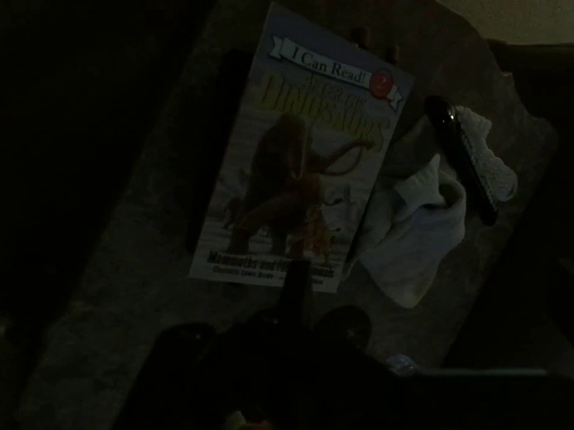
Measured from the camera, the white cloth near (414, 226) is 48.4 centimeters away.
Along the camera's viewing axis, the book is 37.0 centimeters out.
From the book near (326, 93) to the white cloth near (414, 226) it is 18.5 centimeters.
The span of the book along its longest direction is 22.3 centimeters.
